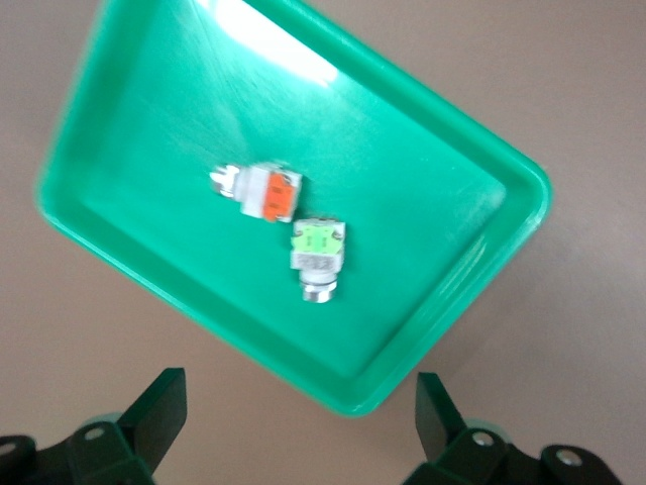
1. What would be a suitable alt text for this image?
Two small switch-like components rest in a shallow tray in front of a robot gripper.
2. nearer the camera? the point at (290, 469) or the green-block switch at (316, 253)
The closer one is the green-block switch at (316, 253).
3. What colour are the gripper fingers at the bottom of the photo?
Black
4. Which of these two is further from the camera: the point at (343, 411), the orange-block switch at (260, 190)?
The point at (343, 411) is the more distant one.
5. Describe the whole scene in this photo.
A tray with raised edges lies at an angle on a plain brownish surface, holding two small switch-like parts with coloured blocks and shiny metallic ends. Two black gripper fingers reach in from the bottom corners of the view.
